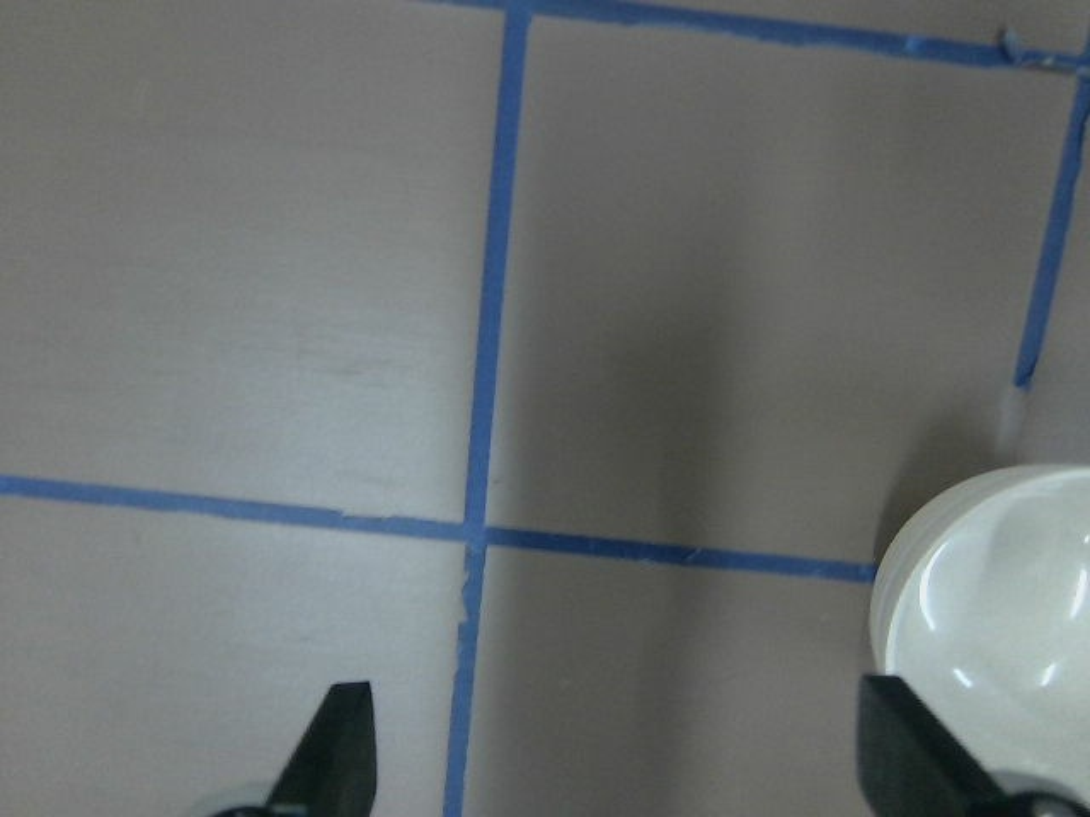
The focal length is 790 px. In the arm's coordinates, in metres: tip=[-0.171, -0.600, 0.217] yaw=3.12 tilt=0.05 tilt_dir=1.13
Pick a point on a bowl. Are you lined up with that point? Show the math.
Bowl: pixel (1007, 588)
Spot straight below the gripper: (589, 460)
Gap right in the picture ~ 0.200 m
Gap up in the picture ~ -0.067 m
Picture right, in the arm's axes = (cos(yaw), sin(yaw)) = (cos(3.12), sin(3.12)) = (-1.000, 0.022)
Picture up, in the arm's axes = (-sin(yaw), cos(yaw)) = (-0.022, -1.000)
Move = gap right * picture right + gap up * picture up = 0.200 * (-1.000, 0.022) + (-0.067) * (-0.022, -1.000) = (-0.199, 0.071) m
New position = tip + move = (-0.171, -0.600) + (-0.199, 0.071) = (-0.370, -0.529) m
Length of the move = sqrt((-0.199)**2 + 0.071**2) = 0.211 m
Lined up (within 0.02 m)? 0.211 >= 0.02, so no
